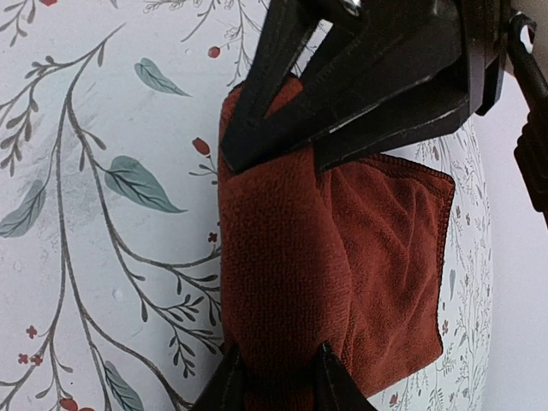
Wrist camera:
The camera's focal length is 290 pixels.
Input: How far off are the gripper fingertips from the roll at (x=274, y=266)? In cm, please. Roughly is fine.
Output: The roll at (x=274, y=266) lies roughly 4 centimeters from the fingertips.
